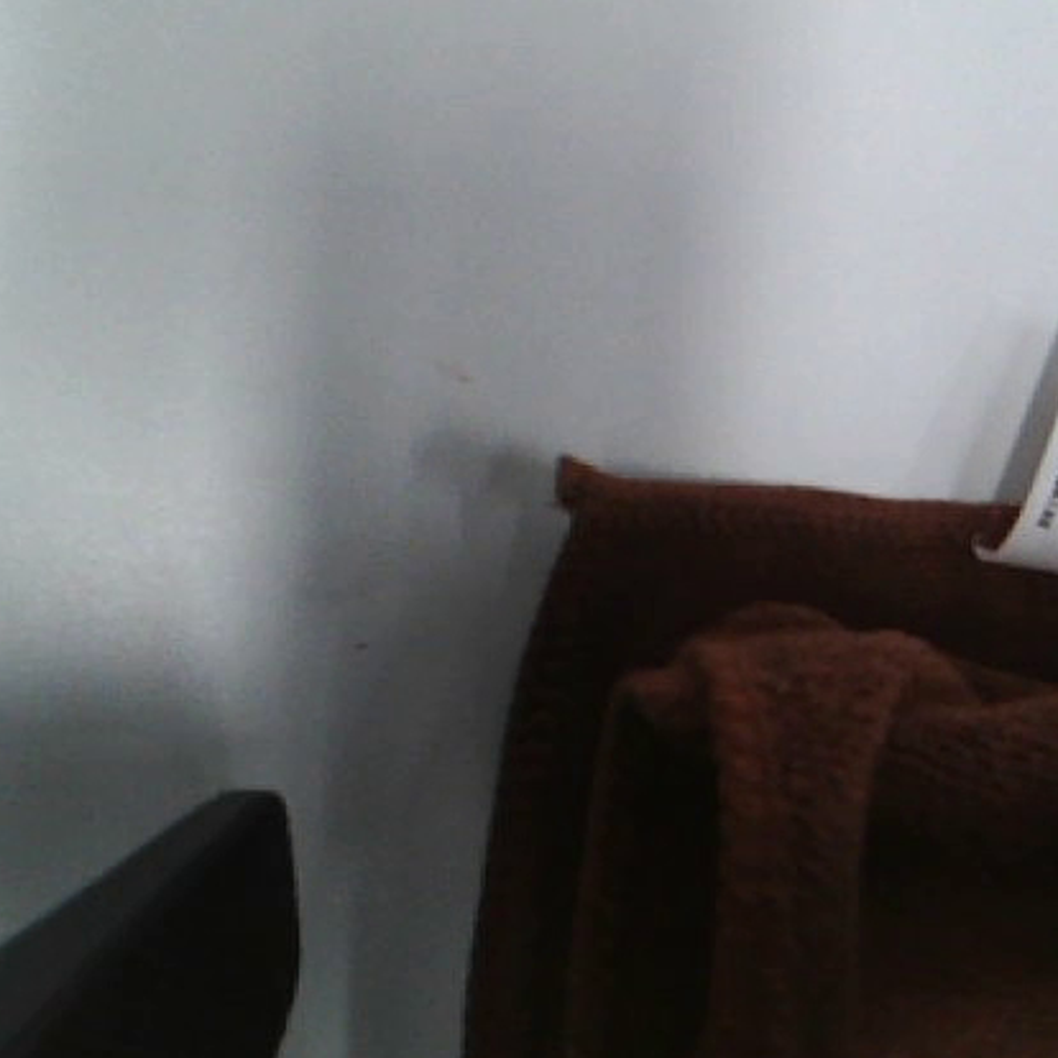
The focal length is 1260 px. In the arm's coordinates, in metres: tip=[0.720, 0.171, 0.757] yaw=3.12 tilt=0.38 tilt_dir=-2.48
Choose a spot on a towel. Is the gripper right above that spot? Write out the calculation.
Towel: at (778, 985)
Spot straight below the gripper: (689, 876)
Error right in the image ≈ 0.001 m
Error up in the image ≈ -0.001 m
Image right, in the arm's axes = (cos(yaw), sin(yaw)) = (cos(3.12), sin(3.12)) = (-1.000, 0.022)
Image up, in the arm's axes = (-sin(yaw), cos(yaw)) = (-0.022, -1.000)
Move = error right * image right + error up * image up = 0.001 * (-1.000, 0.022) + (-0.001) * (-0.022, -1.000) = (-0.001, 0.001) m
New position = tip + move = (0.720, 0.171) + (-0.001, 0.001) = (0.719, 0.172) m
Length of the move = sqrt((-0.001)^2 + 0.001^2) = 0.001 m
Lined up (within 0.02 m)? 0.001 < 0.02, so yes
